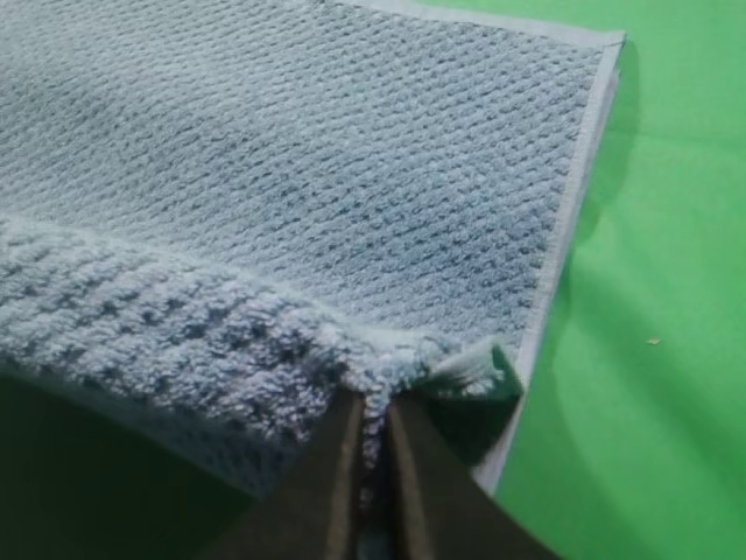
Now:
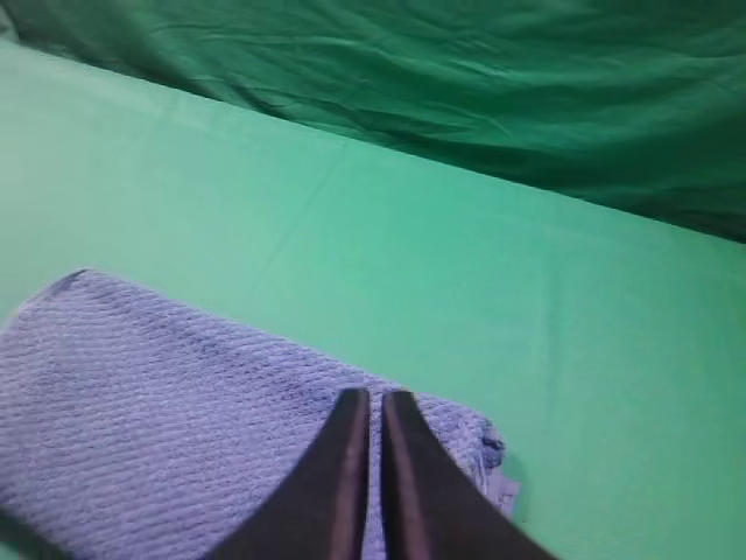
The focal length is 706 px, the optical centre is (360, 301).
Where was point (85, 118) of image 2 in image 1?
out of view
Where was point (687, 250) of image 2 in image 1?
out of view
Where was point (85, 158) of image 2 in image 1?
out of view
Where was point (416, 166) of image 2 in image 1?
out of view
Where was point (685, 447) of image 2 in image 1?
out of view
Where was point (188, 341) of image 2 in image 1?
out of view
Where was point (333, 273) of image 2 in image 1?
out of view
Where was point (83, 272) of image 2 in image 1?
out of view
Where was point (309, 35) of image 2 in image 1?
out of view
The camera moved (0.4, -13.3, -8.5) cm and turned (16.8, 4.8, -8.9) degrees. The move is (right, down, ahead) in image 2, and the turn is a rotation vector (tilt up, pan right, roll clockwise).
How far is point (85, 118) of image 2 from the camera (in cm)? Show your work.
In image 1: out of view, so can't triangulate
Estimated depth ≈ 64.2 cm
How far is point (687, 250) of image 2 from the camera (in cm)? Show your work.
In image 1: out of view, so can't triangulate
Estimated depth ≈ 56.7 cm
